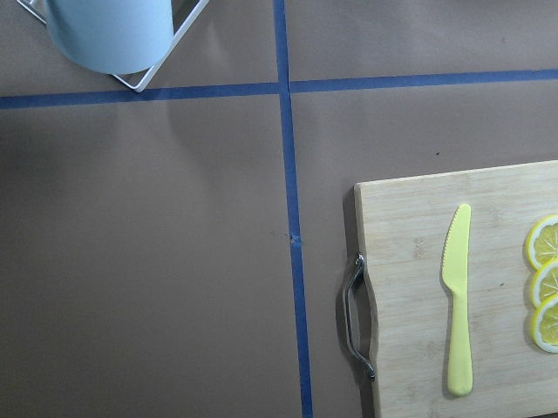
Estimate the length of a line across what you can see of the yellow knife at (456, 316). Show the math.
True size ≈ 16.7 cm
Edges: (456, 211), (457, 395)
Size in pixels = sqrt((457 - 456)^2 + (395 - 211)^2) = 184 px
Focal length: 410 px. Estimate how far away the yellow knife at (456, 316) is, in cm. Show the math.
Distance = focal length * true size / size in pixels = 410 * 16.7 / 184 = 37.2 cm
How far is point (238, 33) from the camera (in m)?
0.346
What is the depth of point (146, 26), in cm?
23.1
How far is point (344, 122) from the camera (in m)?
0.359
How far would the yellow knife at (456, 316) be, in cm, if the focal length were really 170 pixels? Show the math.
Distance = focal length * true size / size in pixels = 170 * 16.7 / 184 = 15.4 cm
